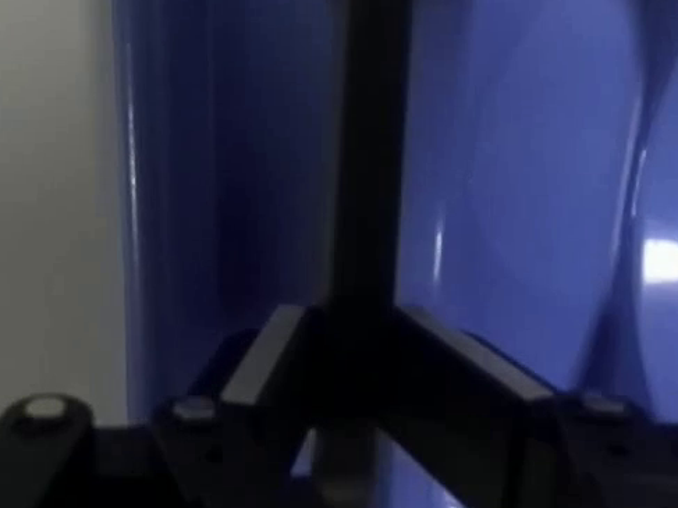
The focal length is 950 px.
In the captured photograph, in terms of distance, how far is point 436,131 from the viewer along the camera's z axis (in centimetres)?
25.8

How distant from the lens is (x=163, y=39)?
22.8cm

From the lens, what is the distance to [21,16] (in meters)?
0.249

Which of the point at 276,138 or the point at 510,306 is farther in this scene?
the point at 510,306

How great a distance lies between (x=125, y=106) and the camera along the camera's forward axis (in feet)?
0.745

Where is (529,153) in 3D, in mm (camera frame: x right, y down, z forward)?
(49, -27, 268)

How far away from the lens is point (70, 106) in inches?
10.20

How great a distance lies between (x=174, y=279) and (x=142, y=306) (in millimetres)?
19

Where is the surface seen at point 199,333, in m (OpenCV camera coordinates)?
(-0.041, 0.023, 0.275)

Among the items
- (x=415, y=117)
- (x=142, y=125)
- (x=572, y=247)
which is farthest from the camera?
(x=572, y=247)

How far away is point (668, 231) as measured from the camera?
274 mm

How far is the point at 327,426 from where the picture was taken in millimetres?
169

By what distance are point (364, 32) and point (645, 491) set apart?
79mm

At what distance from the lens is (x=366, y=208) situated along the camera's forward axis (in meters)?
0.159

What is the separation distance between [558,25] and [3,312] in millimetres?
176

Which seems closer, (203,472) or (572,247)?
(203,472)

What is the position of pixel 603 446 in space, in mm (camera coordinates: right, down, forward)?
(31, 23, 122)

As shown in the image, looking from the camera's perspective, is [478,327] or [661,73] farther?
[478,327]

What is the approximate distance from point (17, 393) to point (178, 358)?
63 mm

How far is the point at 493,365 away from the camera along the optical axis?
0.481 feet

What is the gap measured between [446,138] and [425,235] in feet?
0.090

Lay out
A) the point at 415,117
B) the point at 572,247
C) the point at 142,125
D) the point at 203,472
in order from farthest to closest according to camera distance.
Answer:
the point at 572,247 > the point at 415,117 > the point at 142,125 > the point at 203,472

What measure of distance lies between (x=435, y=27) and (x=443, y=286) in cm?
7.9
